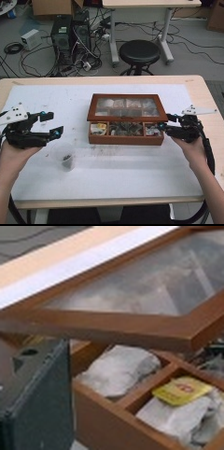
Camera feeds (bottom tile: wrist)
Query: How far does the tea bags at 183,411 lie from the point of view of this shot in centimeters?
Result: Roughly 26.2 cm.
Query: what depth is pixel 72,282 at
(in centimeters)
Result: Roughly 38.3 cm.
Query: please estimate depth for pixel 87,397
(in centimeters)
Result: Roughly 27.9 cm.
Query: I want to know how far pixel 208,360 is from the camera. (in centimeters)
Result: Roughly 32.2 cm.
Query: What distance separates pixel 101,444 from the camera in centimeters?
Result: Roughly 29.3 cm.
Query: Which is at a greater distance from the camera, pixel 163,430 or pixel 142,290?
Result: Pixel 142,290.
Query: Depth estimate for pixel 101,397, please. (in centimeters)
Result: Roughly 27.6 cm.
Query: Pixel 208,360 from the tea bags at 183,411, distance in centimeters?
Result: Roughly 7.2 cm.
